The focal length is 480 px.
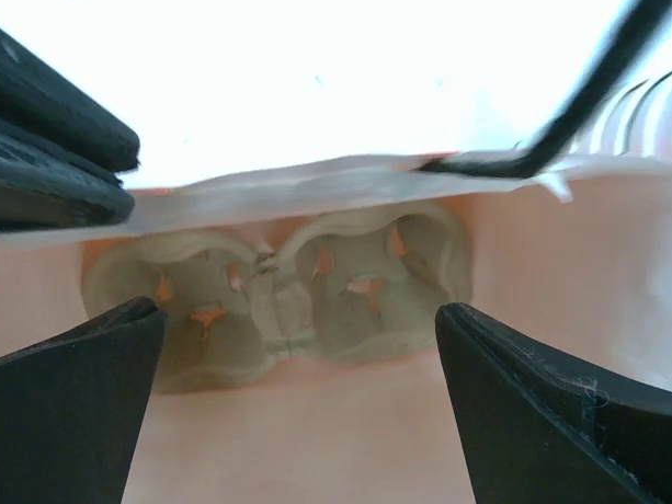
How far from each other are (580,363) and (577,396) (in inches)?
0.82

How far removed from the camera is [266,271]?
0.264 m

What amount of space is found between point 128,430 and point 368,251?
18.2 centimetres

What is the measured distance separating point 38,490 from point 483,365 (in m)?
0.094

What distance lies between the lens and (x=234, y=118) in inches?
14.10

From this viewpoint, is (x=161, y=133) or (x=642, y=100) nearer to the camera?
(x=642, y=100)

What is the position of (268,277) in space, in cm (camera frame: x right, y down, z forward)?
(-3.9, 1.4, 26.6)

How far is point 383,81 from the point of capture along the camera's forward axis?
1.215 feet

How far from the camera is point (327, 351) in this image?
0.294 m

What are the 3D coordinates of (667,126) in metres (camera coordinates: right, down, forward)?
(0.136, -0.052, 0.202)

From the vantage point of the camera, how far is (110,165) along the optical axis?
0.085 meters

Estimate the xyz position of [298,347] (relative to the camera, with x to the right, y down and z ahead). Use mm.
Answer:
(-23, 58, 290)

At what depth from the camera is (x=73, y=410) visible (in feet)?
0.296

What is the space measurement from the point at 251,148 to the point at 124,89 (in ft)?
0.344

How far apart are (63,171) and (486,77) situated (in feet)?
1.211

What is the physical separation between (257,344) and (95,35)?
260 millimetres

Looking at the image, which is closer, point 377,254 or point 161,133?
point 377,254

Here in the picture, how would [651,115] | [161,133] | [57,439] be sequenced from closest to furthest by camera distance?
[57,439], [651,115], [161,133]

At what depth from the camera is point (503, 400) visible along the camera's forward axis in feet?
0.337

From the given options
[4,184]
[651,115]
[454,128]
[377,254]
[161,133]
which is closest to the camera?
[4,184]

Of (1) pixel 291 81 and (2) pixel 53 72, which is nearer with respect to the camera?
(2) pixel 53 72

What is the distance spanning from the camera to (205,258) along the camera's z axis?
0.258 metres

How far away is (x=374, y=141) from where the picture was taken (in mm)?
373
